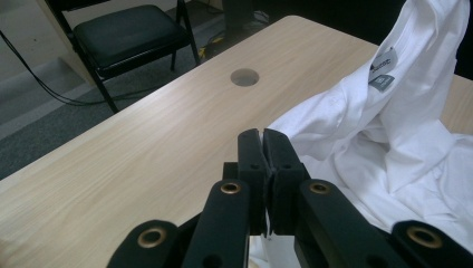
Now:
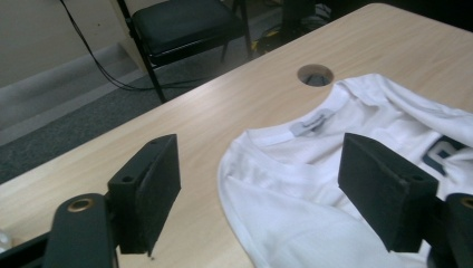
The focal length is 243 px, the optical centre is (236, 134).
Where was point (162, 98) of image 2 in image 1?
[114, 110]
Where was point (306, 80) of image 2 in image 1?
[237, 82]
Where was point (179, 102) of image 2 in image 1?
[132, 109]
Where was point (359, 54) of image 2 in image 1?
[278, 58]
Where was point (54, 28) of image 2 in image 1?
out of view
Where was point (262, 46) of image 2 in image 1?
[209, 52]
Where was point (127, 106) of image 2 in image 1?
[78, 122]
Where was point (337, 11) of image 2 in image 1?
[271, 18]
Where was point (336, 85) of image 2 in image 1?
[260, 84]
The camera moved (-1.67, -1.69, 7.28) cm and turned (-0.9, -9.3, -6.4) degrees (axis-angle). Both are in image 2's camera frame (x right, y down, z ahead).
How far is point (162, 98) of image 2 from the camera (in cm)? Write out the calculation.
Same point in image 1: (114, 110)
Lens distortion: small
With the camera's turn undone = (114, 110) rotated by (0.9, 9.3, 6.4) degrees = (163, 97)
Parallax in x = 163 − 162 = 1 px, too small to triangulate
Estimated depth ≈ 101.7 cm
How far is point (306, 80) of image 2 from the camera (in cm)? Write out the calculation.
Same point in image 1: (237, 82)
Lens distortion: small
With the camera's turn undone = (237, 82) rotated by (0.9, 9.3, 6.4) degrees = (283, 80)
Parallax in x = 283 − 306 = -23 px
Pixels from centre = 283 − 236 = 47 px
Depth = (focal length × move right − pixels from centre × move ahead) / parallax = (243 × (-1.67) − 47 × 7.28) / (-23) = (-405.81 − 342.16) / (-23) = -747.97 / (-23) = 32.5 cm
